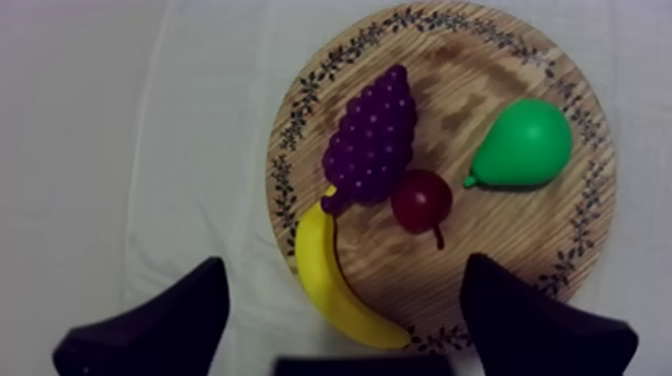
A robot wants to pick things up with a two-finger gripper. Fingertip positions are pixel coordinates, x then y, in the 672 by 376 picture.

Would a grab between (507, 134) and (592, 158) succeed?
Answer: No

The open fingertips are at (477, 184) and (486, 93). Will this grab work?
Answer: No

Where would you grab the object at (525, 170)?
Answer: [[519, 198], [520, 91]]

